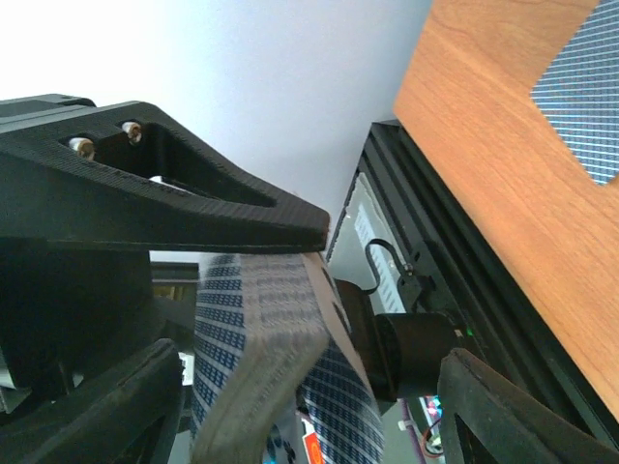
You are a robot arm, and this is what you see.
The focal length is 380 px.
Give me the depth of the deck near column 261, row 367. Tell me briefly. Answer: Estimated at 6.9 cm.
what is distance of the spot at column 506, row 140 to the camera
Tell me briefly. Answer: Roughly 25.8 cm.
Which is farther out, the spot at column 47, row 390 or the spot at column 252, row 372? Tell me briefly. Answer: The spot at column 47, row 390 is farther.
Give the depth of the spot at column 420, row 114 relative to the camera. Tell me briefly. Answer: It's about 36.8 cm away.
